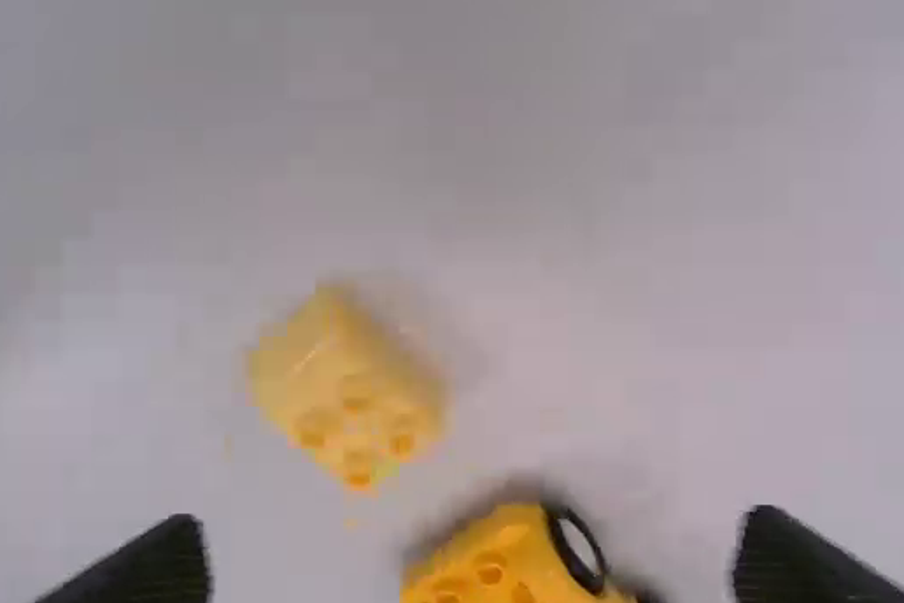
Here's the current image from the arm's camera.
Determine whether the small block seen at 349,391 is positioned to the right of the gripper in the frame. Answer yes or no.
no
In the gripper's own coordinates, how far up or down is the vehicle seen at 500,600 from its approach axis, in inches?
Shift 3 in down.
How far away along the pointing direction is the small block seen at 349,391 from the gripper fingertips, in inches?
Something like 3 in.
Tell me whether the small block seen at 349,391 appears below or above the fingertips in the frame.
In the frame, the small block seen at 349,391 is above the fingertips.
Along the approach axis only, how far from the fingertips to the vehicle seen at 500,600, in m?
Close to 0.06 m.
